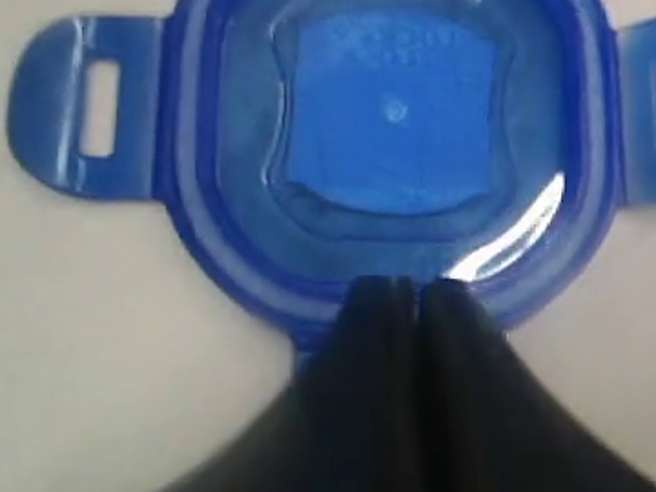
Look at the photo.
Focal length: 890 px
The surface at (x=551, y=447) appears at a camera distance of 7.9 cm.
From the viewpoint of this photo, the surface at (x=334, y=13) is 16.2 cm away.
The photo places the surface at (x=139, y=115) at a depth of 16.2 cm.
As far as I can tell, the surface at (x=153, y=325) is 16.0 cm from the camera.
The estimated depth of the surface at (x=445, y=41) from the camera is 16.0 cm.
